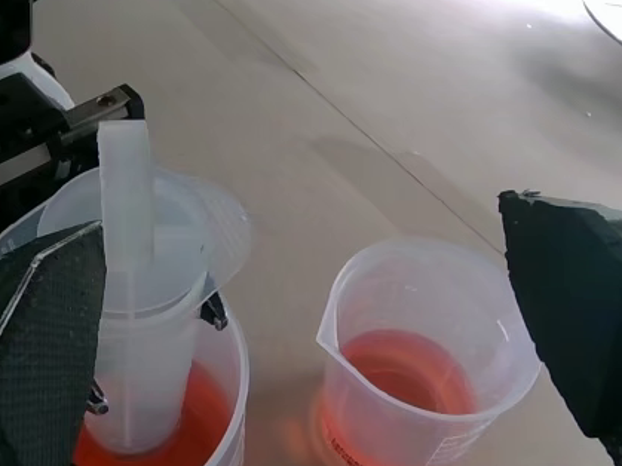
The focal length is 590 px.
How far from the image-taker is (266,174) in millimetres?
390

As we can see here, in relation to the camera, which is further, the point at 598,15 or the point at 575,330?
the point at 598,15

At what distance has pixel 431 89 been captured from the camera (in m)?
0.47

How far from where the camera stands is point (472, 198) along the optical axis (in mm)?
393

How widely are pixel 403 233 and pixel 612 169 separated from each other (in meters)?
0.17

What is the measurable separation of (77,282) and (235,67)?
40.5cm

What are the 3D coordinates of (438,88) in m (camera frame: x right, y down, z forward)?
(0.100, -0.115, 0.469)

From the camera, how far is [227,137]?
0.41 m

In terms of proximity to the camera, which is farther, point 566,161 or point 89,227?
point 566,161

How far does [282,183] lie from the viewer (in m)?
0.39

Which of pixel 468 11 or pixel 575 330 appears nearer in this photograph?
pixel 575 330

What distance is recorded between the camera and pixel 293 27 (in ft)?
1.67

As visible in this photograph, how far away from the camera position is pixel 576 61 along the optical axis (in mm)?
512

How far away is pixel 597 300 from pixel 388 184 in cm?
31.8

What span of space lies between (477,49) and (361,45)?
0.329 ft

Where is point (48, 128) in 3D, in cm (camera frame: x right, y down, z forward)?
(-8.1, -3.2, 17.0)

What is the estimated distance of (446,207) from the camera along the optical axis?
1.265ft

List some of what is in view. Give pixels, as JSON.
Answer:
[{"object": "syringe", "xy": [140, 334]}]
